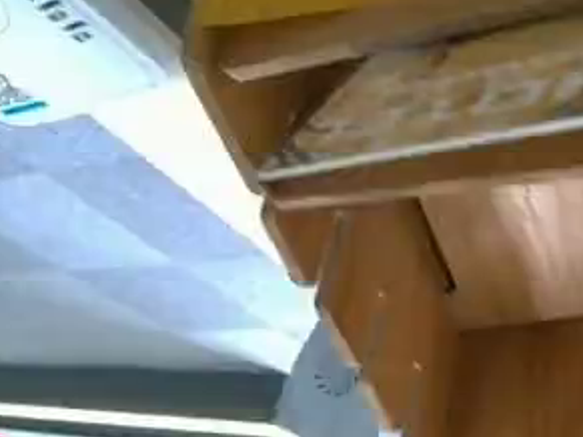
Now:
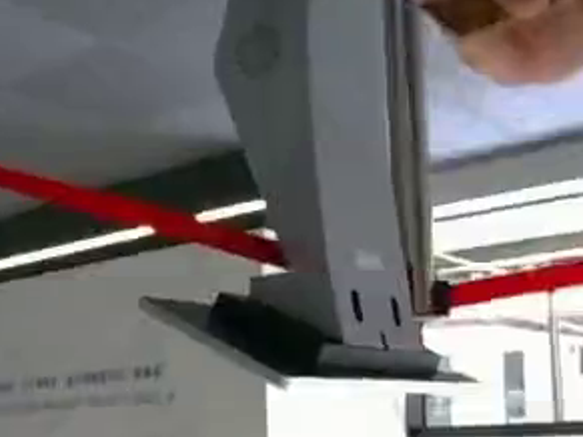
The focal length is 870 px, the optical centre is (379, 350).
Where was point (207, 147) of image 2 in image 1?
[233, 364]
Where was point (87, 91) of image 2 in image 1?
[140, 294]
